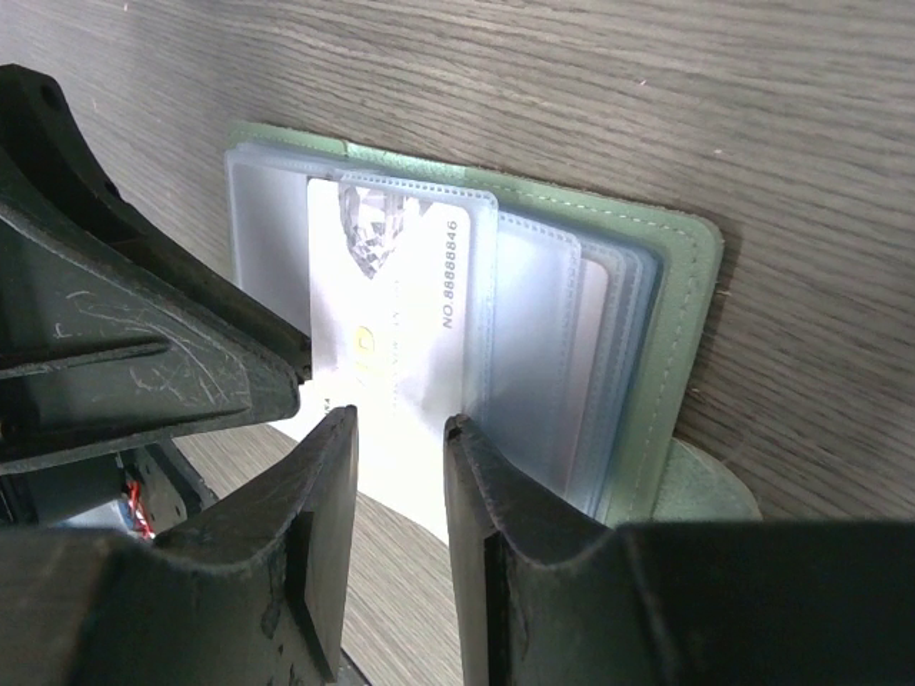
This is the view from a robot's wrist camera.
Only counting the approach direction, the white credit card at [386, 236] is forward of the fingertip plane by 3 cm.
